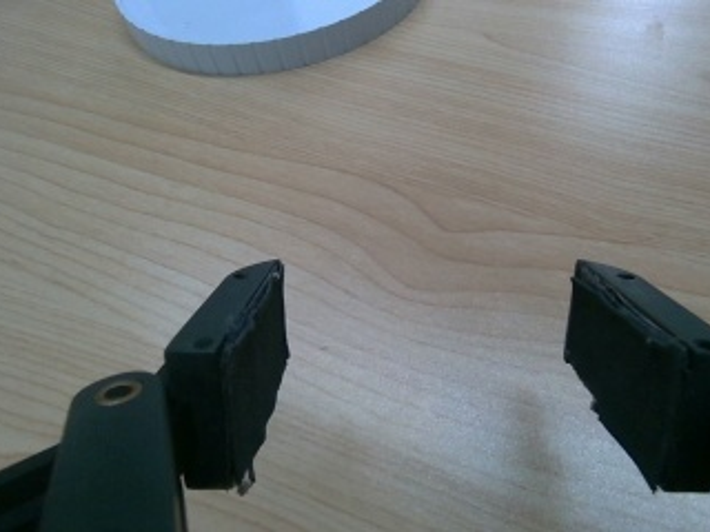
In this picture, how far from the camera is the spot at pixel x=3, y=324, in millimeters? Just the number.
170
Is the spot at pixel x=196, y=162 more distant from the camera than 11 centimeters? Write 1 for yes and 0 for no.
1
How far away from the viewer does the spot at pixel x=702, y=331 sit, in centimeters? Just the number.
6.7
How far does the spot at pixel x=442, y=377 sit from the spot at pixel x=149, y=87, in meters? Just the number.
0.190
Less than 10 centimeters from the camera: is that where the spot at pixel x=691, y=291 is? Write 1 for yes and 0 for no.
0
